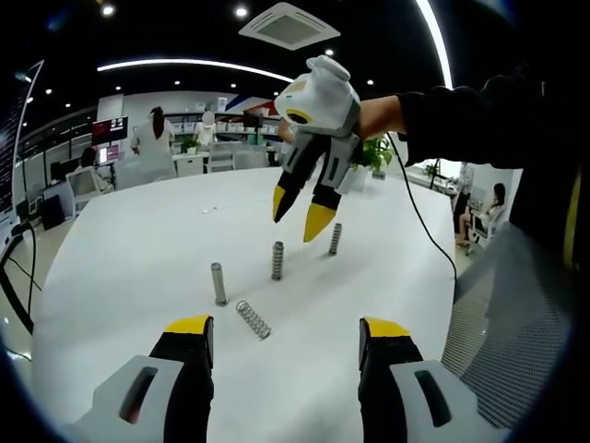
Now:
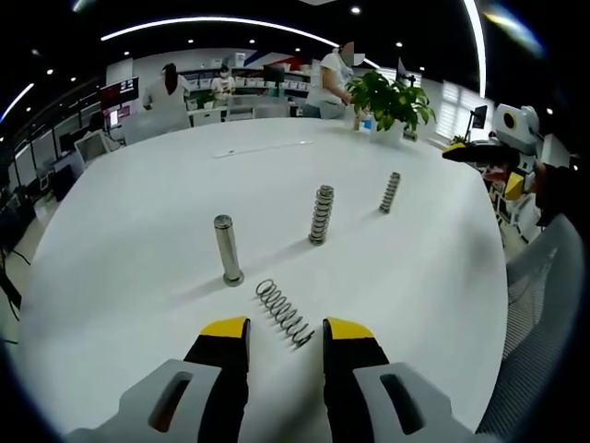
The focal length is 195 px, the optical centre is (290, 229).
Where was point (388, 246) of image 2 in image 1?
[331, 279]
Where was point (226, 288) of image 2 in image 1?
[215, 308]
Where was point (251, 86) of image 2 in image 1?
[231, 131]
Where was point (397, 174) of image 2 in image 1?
[340, 226]
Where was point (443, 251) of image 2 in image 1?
[383, 278]
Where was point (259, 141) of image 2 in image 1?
[238, 196]
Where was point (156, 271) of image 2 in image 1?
[168, 298]
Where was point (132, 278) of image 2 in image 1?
[150, 302]
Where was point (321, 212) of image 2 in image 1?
[277, 259]
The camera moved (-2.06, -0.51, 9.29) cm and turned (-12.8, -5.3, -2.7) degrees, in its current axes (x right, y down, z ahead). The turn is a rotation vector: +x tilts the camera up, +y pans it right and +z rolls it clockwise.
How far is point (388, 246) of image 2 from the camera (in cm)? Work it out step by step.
In image 1: (331, 279)
Lens distortion: too large to triangulate
Depth by eye: about 19.5 cm
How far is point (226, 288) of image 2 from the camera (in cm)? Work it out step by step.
In image 1: (215, 308)
Lens distortion: too large to triangulate
Depth by eye: about 14.3 cm
